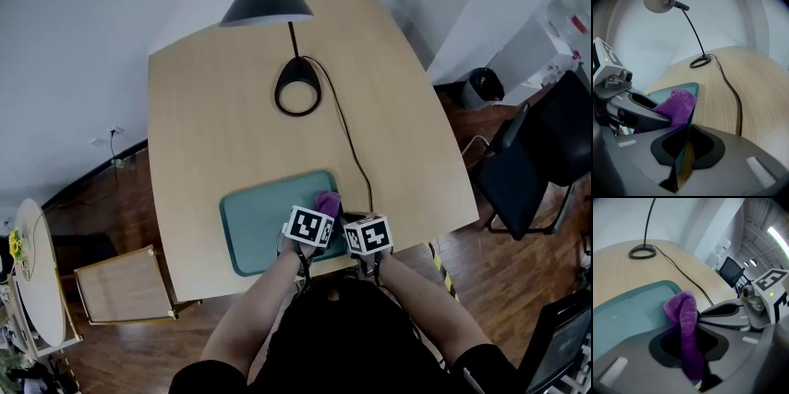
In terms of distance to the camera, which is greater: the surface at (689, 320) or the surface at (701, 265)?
surface at (701, 265)
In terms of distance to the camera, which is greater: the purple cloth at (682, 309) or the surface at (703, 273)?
surface at (703, 273)
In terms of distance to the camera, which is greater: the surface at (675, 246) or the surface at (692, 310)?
surface at (675, 246)
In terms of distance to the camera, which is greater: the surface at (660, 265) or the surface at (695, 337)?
surface at (660, 265)
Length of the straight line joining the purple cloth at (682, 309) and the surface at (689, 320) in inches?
0.9
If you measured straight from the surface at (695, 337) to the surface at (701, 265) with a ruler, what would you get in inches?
16.6
